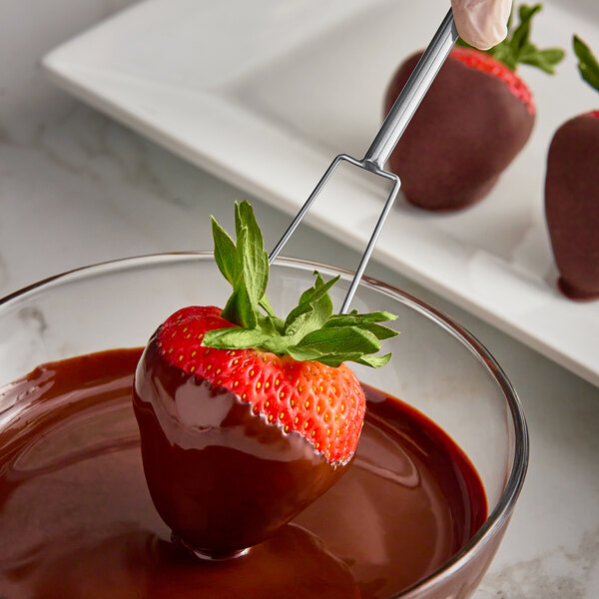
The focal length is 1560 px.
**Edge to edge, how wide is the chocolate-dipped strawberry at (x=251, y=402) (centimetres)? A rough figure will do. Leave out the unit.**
4

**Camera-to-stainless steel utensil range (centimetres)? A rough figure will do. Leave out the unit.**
31

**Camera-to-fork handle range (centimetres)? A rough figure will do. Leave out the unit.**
31

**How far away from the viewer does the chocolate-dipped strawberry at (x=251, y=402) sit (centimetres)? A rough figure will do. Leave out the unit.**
29

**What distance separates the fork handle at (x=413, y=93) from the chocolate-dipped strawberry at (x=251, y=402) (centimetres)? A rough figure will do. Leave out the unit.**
7

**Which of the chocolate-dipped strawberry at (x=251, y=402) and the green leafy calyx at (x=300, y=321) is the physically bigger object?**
chocolate-dipped strawberry

